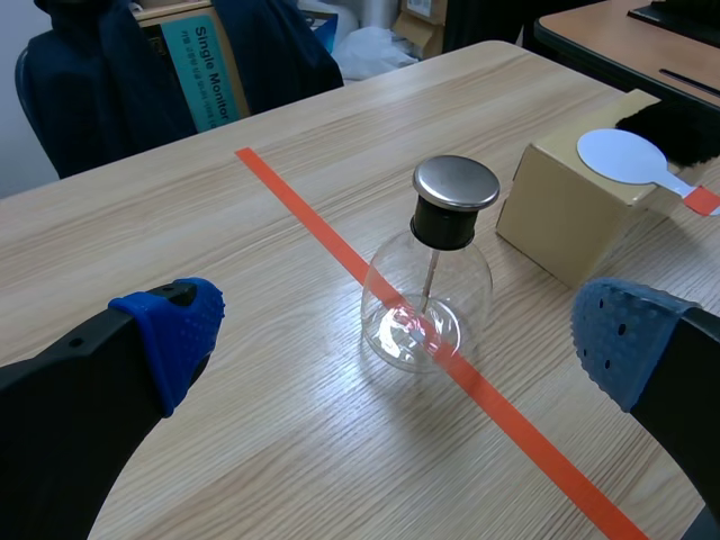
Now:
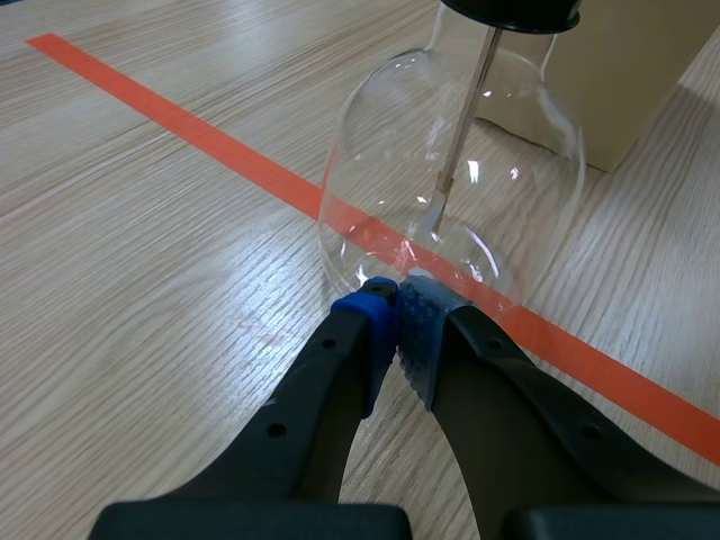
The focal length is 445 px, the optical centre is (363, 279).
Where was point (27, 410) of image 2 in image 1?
[216, 361]
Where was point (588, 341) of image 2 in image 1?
[502, 392]
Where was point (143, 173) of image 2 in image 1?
[283, 248]
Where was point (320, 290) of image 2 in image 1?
[359, 333]
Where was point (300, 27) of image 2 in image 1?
[397, 152]
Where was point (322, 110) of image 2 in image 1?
[393, 219]
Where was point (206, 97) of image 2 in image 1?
[326, 201]
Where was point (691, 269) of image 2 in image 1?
hidden
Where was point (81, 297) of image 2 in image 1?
[244, 313]
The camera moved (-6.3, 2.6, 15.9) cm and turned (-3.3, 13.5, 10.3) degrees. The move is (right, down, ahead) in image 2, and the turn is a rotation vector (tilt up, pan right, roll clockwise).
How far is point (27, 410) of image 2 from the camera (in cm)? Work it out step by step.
Same point in image 1: (216, 361)
Lens distortion: small
Without the rotation = (216, 361) rotated by (3.3, -13.5, -10.3) degrees = (108, 380)
Parallax in x = 108 - 27 = 81 px
Pixels from centre = 108 - 363 = -255 px
Depth = (focal length × move right - pixels from centre × move ahead) / parallax = (445 × (-6.3) - (-255) × 15.9) / 81 = (-2803.5 - (-4054.5)) / 81 = 1251 / 81 = 15.4 cm
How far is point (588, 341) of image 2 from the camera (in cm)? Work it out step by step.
Same point in image 1: (502, 392)
Lens distortion: small
Without the rotation = (502, 392) rotated by (3.3, -13.5, -10.3) degrees = (407, 345)
Parallax in x = 407 - 588 = -181 px
Pixels from centre = 407 - 363 = 44 px
Depth = (focal length × move right - pixels from centre × move ahead) / parallax = (445 × (-6.3) - 44 × 15.9) / (-181) = (-2803.5 - 699.6) / (-181) = -3503.1 / (-181) = 19.4 cm
